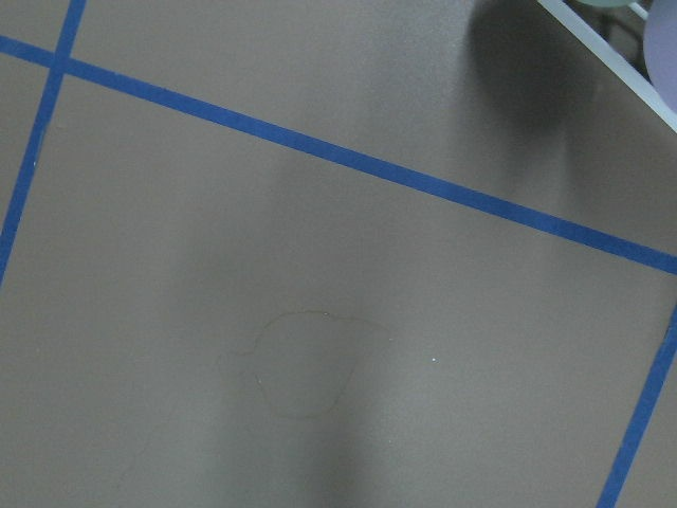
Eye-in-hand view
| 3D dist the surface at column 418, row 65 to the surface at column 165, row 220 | 0.178 meters |
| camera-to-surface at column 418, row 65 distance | 0.285 meters |
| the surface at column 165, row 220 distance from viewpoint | 0.301 meters |
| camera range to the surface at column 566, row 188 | 0.282 meters |
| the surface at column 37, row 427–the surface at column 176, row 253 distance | 0.147 meters |
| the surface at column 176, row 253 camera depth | 0.302 meters |
